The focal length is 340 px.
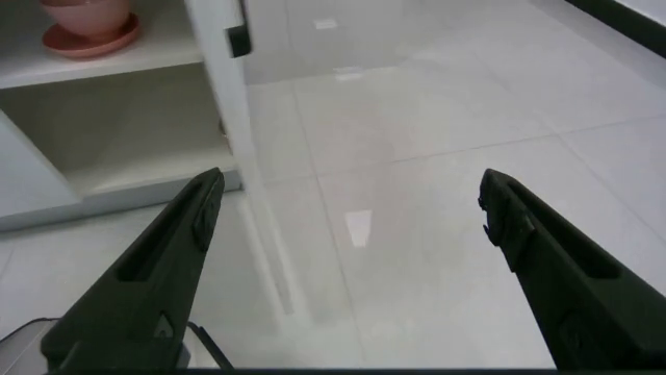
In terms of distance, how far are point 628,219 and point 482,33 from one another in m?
0.88

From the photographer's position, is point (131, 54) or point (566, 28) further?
point (566, 28)

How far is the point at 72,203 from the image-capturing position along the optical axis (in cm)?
77.6

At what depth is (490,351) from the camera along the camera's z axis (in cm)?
60.0

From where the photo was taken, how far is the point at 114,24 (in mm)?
611

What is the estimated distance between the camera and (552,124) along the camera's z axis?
3.188ft

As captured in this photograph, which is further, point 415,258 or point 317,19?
point 317,19

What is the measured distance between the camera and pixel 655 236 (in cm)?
73.1

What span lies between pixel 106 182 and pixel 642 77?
5.207 feet

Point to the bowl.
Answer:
(88, 10)

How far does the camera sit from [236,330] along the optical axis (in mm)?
635

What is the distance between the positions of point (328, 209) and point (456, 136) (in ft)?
1.44

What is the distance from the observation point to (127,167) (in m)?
0.72

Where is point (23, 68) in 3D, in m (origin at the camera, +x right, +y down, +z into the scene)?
(-0.542, -0.213, 0.597)

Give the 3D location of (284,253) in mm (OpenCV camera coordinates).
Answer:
(-97, 141, 731)

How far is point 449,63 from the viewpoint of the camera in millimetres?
1192

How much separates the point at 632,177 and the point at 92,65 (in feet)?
4.00
